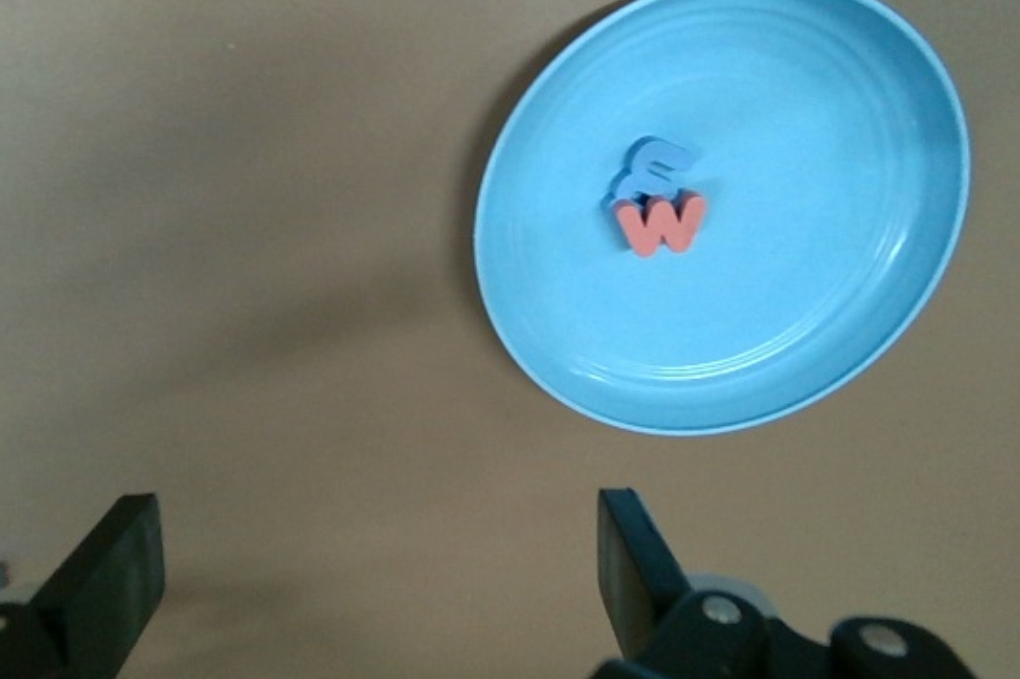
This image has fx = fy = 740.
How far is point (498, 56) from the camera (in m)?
0.291
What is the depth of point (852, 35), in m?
0.280
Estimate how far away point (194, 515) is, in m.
0.375
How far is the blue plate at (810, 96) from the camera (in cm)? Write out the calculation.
Physical size ≈ 19.6 cm
Opposite edges: (508, 351), (935, 53)
Apparent size = √((935 − 508)² + (351 − 53)²) = 521 px
Depth = focal length × physical size / apparent size = 740 × 19.6 / 521 = 27.8 cm
